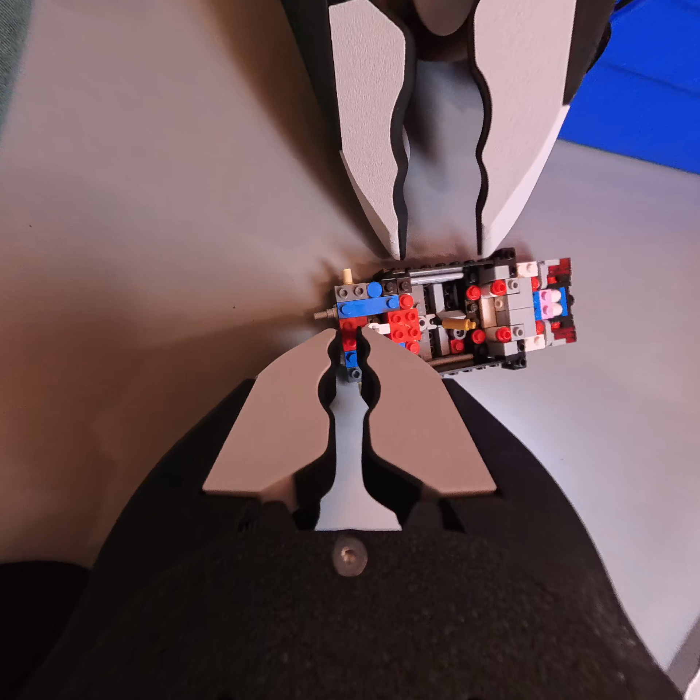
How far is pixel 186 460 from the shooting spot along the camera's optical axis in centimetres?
7.0

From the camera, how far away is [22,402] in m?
0.13

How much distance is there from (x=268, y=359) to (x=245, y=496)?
93 millimetres

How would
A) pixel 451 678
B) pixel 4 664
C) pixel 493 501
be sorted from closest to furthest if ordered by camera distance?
pixel 451 678
pixel 493 501
pixel 4 664

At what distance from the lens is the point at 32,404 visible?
12.7 centimetres

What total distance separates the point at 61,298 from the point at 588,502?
0.33 metres

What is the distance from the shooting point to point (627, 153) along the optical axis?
0.634 feet

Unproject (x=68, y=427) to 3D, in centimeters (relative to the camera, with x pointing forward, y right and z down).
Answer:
(13.0, -12.5, 3.4)

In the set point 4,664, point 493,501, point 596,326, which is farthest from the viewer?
point 596,326

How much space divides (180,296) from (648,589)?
1.230ft

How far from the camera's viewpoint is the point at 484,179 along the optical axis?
11.7 centimetres

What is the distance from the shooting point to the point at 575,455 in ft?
0.65

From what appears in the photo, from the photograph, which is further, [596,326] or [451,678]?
[596,326]

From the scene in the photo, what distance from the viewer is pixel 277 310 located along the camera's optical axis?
14.9cm

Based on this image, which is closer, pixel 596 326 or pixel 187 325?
pixel 187 325

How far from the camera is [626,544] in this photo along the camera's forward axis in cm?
21.3

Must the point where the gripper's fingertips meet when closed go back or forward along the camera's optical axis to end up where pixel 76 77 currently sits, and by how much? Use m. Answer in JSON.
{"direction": "back", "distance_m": 0.018}

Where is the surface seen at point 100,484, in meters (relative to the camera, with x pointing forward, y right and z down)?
(0.134, -0.113, 0.061)

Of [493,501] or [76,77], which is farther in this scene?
[76,77]

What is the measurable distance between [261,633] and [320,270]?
0.456ft

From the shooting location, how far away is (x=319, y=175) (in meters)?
0.15

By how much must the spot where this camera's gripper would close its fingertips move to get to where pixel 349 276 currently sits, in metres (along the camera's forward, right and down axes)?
(0.002, 0.000, -0.028)

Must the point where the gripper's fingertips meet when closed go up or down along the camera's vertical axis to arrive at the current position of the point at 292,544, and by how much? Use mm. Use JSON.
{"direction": "down", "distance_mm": 42}

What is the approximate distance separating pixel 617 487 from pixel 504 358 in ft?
0.50

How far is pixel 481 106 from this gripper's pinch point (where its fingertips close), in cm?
15.8

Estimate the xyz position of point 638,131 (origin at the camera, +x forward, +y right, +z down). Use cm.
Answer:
(17.2, 16.9, -12.8)

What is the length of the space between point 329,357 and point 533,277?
0.12 m
